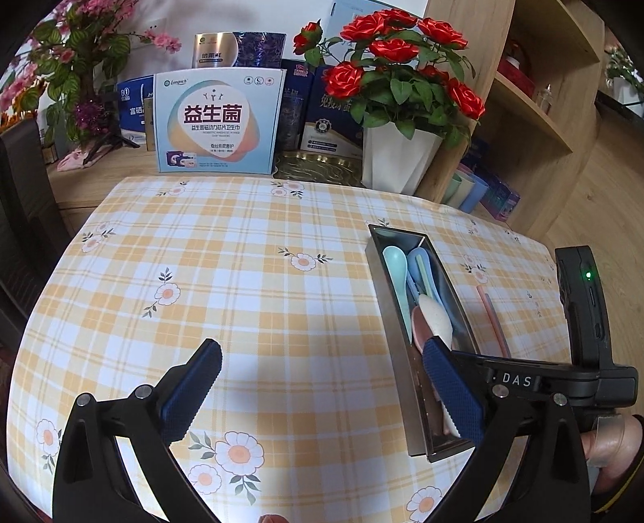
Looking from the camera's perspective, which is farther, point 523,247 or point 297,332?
point 523,247

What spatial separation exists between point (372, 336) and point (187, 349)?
18.7 cm

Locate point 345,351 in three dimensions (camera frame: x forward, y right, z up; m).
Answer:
(0.233, 0.023, -0.089)

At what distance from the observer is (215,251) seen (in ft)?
0.954

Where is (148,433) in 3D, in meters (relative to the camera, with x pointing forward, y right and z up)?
(0.042, -0.046, -0.045)

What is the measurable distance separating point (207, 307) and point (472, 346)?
0.924ft

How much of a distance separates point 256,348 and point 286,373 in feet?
0.118

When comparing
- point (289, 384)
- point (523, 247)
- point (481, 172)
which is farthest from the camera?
point (481, 172)

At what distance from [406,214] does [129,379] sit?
49.1cm

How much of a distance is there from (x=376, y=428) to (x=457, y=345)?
132mm

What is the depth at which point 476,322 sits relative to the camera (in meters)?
0.296

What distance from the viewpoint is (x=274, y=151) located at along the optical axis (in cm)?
48.3

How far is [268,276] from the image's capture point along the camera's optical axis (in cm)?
28.1

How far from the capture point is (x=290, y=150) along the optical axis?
620mm

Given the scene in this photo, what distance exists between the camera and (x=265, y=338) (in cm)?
22.6

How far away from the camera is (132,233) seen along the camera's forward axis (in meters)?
0.278

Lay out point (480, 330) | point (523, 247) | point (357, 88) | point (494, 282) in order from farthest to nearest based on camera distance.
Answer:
point (523, 247) > point (494, 282) > point (357, 88) > point (480, 330)

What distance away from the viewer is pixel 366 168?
0.508 metres

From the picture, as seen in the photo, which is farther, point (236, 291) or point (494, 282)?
point (494, 282)

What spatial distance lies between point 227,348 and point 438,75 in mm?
588

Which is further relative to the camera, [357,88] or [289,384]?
[357,88]

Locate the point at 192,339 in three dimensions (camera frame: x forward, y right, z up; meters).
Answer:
(0.205, -0.122, -0.074)

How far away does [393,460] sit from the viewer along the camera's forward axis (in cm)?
15.8
